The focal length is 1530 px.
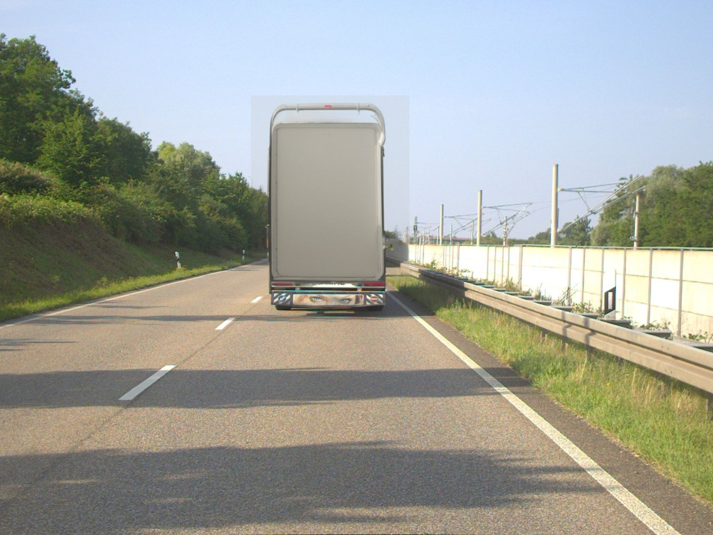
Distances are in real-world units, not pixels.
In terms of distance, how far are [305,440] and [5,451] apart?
7.38 ft

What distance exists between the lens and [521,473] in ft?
33.7

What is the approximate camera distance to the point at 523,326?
24.5 meters

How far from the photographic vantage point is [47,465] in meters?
10.3

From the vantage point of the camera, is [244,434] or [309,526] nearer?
[309,526]

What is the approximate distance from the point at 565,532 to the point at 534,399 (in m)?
6.78

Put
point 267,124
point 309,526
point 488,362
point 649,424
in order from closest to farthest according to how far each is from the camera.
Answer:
point 309,526 < point 649,424 < point 488,362 < point 267,124

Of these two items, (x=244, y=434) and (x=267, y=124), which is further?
(x=267, y=124)

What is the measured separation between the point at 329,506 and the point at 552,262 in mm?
69996

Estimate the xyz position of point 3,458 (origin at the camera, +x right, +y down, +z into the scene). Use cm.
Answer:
(-245, 132, 1060)

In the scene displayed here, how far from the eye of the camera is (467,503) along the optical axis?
9.01 metres

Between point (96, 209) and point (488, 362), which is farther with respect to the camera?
point (96, 209)

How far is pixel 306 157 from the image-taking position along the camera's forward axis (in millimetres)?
30216

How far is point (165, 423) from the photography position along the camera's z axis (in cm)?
1280

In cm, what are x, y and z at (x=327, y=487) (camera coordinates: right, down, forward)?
(-18, 137, 957)

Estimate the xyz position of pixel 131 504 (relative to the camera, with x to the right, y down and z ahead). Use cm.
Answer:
(-132, 137, 893)

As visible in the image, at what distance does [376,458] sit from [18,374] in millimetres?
7445

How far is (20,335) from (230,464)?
14.2 m

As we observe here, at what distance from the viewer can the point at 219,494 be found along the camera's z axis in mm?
9323

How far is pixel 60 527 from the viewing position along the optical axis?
8081mm

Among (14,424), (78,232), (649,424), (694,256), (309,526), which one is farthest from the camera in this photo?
(78,232)

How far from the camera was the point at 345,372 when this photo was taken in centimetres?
1795

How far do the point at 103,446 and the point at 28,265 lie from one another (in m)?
35.8
